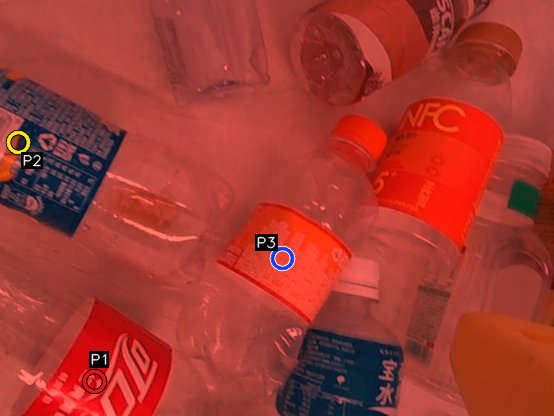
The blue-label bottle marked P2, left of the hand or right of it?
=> The blue-label bottle marked P2 is positioned to the gripper's left.
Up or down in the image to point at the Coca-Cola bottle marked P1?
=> Pointing the TCP at the Coca-Cola bottle marked P1 means moving it in the image down.
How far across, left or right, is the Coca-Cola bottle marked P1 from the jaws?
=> The left-right offset of the Coca-Cola bottle marked P1 with respect to the end effector is 1.9 in left.
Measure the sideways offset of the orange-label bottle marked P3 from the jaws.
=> The left-right offset of the orange-label bottle marked P3 with respect to the end effector is 1.3 in right.
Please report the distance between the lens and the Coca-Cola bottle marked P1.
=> Measured from the camera, the Coca-Cola bottle marked P1 is 7.5 in away.
